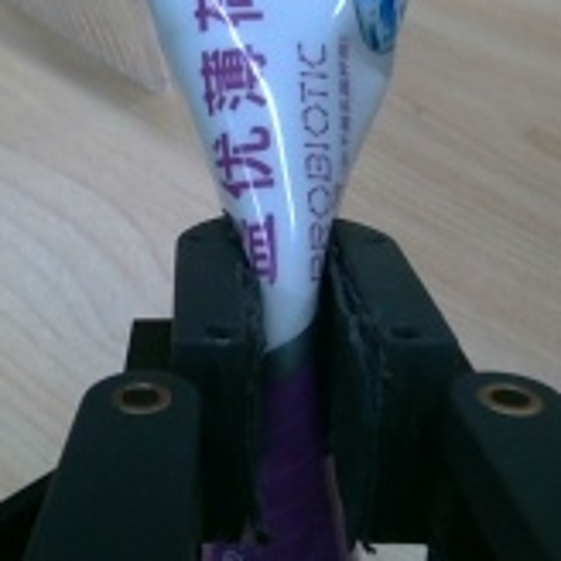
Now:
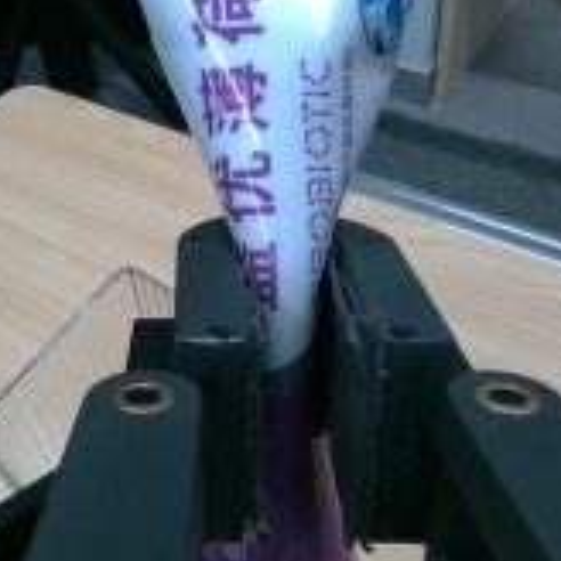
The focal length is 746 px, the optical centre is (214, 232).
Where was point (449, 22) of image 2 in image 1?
out of view
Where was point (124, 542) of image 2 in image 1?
on the gripper
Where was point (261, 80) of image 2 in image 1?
moved
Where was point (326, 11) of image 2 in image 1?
moved
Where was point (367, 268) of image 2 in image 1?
on the gripper
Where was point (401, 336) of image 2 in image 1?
on the gripper
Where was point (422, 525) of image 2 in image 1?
on the gripper
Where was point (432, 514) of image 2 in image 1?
on the gripper
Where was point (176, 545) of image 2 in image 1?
on the gripper
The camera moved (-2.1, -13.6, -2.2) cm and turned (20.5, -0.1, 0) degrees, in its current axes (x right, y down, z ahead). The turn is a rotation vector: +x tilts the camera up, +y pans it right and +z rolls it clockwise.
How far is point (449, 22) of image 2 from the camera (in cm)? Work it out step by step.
Match in image 1: out of view, so can't triangulate
Estimated depth ≈ 141.4 cm
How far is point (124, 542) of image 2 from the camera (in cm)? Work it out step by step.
Match in image 1: it moves with the camera, so can't triangulate
Estimated depth ≈ 5.3 cm
